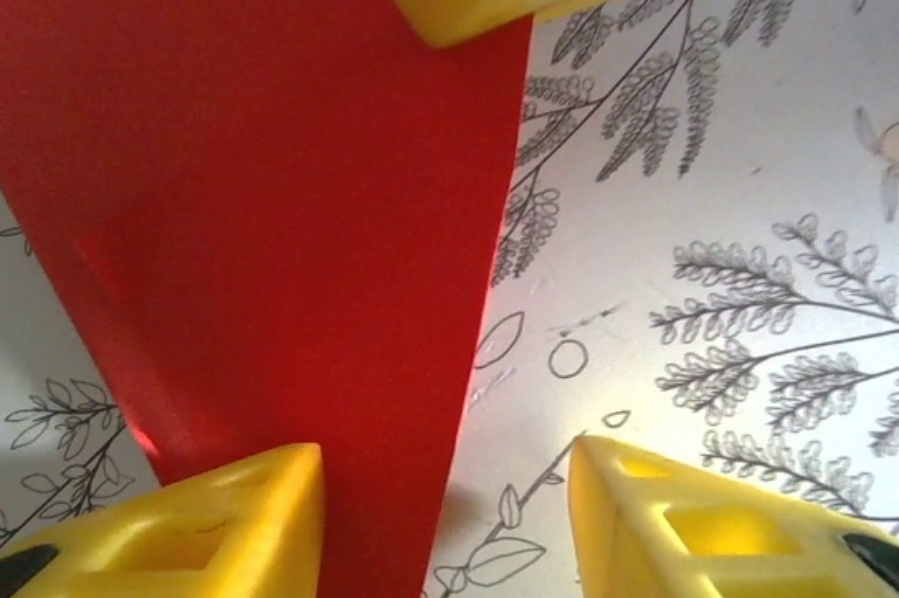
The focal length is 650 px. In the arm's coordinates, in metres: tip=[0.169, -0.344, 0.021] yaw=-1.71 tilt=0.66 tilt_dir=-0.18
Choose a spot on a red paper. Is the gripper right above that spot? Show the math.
Red paper: at (252, 180)
Spot straight below the gripper: (447, 471)
Offset right in the image ≈ -0.029 m
Offset up in the image ≈ 0.044 m
Image right, in the arm's axes = (cos(yaw), sin(yaw)) = (cos(-1.71), sin(-1.71)) = (-0.139, -0.990)
Image up, in the arm's axes = (-sin(yaw), cos(yaw)) = (0.990, -0.139)
Move = offset right × image right + offset up × image up = -0.029 × (-0.139, -0.990) + 0.044 × (0.990, -0.139) = (0.048, 0.023) m
Target = tip + move = (0.169, -0.344) + (0.048, 0.023) = (0.217, -0.321) m
Length of the move = √(0.048² + 0.023²) = 0.053 m
Lined up (within 0.02 m)? 0.053 ≥ 0.02, so no
